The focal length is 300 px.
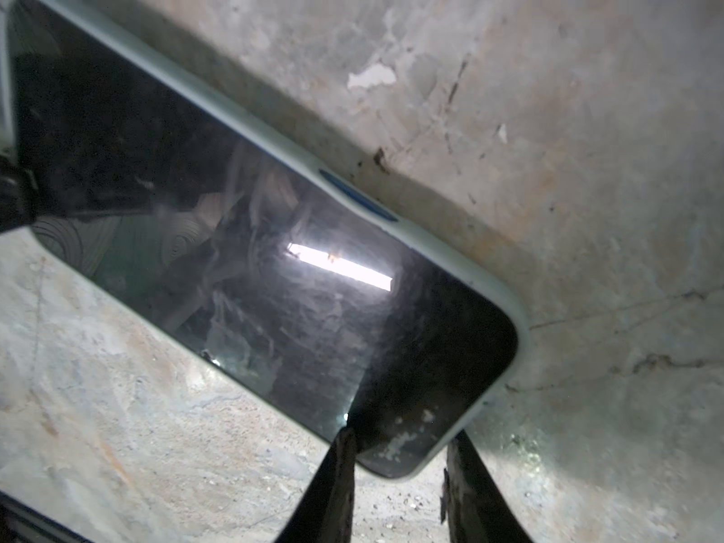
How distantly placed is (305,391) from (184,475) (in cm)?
10.7

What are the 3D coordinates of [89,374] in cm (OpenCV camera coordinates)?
(-12.1, 4.3, 15.5)

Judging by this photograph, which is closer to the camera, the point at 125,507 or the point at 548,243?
the point at 548,243

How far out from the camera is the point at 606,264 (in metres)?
0.064

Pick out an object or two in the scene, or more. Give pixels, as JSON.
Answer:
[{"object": "pale grey-green phone case", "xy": [282, 140]}]

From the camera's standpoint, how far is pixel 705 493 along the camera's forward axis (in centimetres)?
7.2

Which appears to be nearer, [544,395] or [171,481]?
[544,395]

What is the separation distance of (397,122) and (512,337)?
5.4 cm

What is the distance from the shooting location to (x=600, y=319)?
0.223 feet

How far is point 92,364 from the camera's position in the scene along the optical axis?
0.151 metres

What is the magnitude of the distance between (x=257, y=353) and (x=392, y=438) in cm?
4.7

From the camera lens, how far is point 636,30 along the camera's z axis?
5.0cm

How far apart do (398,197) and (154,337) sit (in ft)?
0.366

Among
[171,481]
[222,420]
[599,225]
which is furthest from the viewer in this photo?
[171,481]

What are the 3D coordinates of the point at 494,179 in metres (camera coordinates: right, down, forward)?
(0.031, -0.020, 0.067)

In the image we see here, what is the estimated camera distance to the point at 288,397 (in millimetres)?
100

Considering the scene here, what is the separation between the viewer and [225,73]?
82 millimetres

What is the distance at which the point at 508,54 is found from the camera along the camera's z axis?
58 mm
